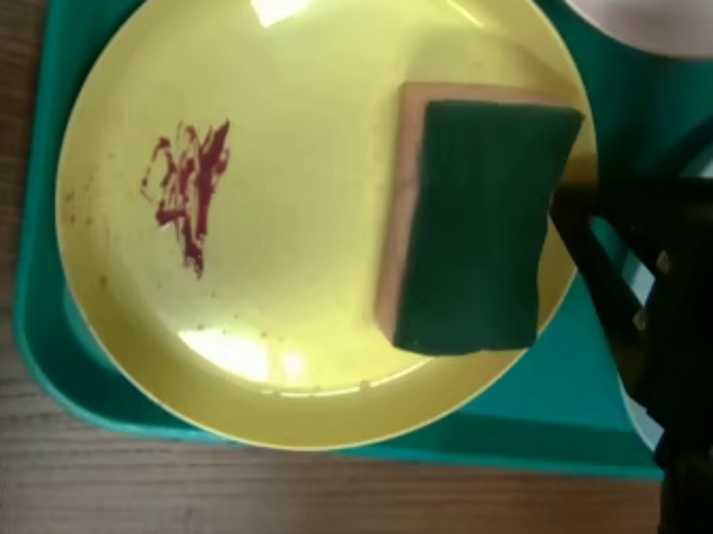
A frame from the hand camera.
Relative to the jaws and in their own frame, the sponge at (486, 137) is 5.1 centimeters right, 0.3 centimeters up and 14.4 centimeters forward.
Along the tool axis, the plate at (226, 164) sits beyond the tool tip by 15.7 centimeters.
